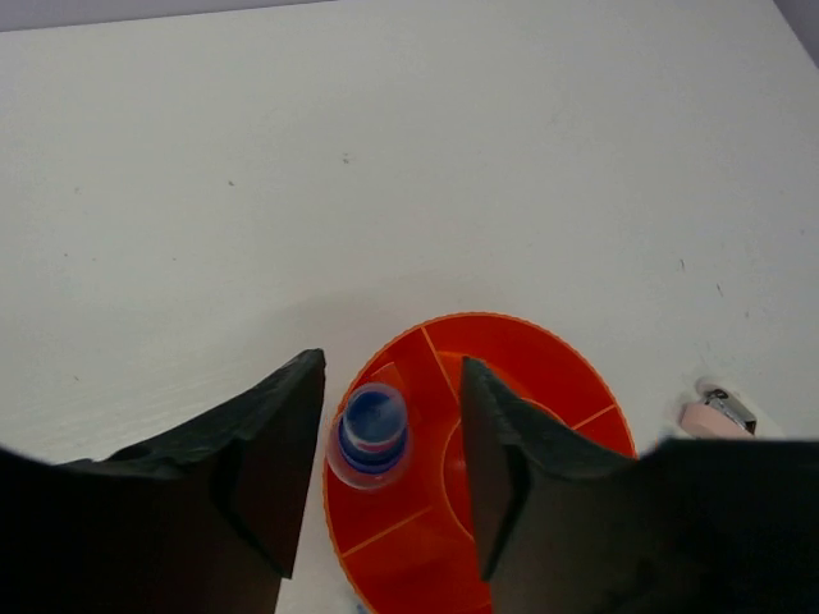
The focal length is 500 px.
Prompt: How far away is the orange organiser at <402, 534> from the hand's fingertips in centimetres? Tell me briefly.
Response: About 9.3 centimeters from the orange organiser at <402, 534>.

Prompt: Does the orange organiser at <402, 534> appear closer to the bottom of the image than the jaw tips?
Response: Yes.

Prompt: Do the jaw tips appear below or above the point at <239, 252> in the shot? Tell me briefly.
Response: The jaw tips appear below the point at <239, 252> in the shot.

